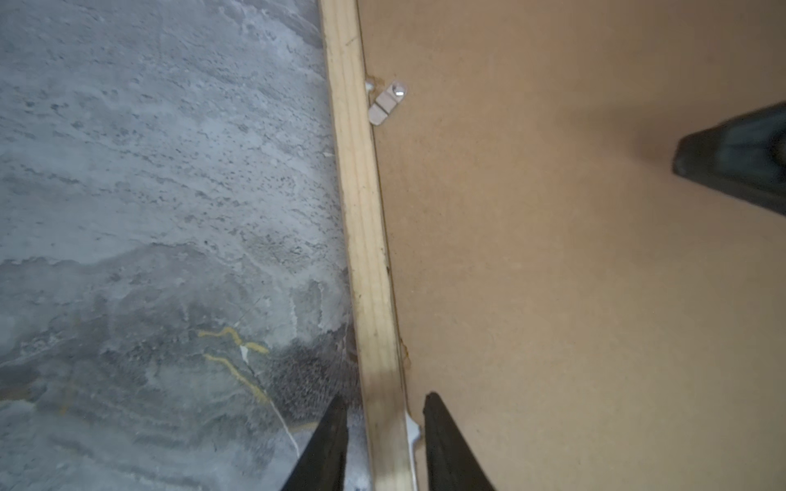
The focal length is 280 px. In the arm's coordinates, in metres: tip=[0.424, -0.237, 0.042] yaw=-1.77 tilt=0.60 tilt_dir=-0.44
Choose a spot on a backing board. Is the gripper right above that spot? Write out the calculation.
Backing board: pixel (553, 277)
Spot straight below the gripper: (377, 400)
Offset right in the image: about 0.086 m
Offset up in the image: about 0.044 m
Image right, in the arm's axes = (cos(yaw), sin(yaw)) = (cos(-1.77), sin(-1.77)) = (-0.198, -0.980)
Image up, in the arm's axes = (-sin(yaw), cos(yaw)) = (0.980, -0.198)
Move = offset right * image right + offset up * image up = 0.086 * (-0.198, -0.980) + 0.044 * (0.980, -0.198) = (0.026, -0.093) m
New position = tip + move = (0.424, -0.237) + (0.026, -0.093) = (0.450, -0.330) m
Length of the move = sqrt(0.026^2 + (-0.093)^2) = 0.097 m
Lined up (within 0.02 m)? 0.097 >= 0.02, so no
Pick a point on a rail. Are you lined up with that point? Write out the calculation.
Rail: pixel (358, 164)
Spot straight below the gripper: (377, 400)
Offset right in the image: about -0.009 m
Offset up in the image: about 0.085 m
Image right, in the arm's axes = (cos(yaw), sin(yaw)) = (cos(-1.77), sin(-1.77)) = (-0.198, -0.980)
Image up, in the arm's axes = (-sin(yaw), cos(yaw)) = (0.980, -0.198)
Move = offset right * image right + offset up * image up = -0.009 * (-0.198, -0.980) + 0.085 * (0.980, -0.198) = (0.085, -0.008) m
New position = tip + move = (0.424, -0.237) + (0.085, -0.008) = (0.509, -0.245) m
Length of the move = sqrt(0.085^2 + (-0.008)^2) = 0.085 m
Lined up (within 0.02 m)? 0.085 >= 0.02, so no
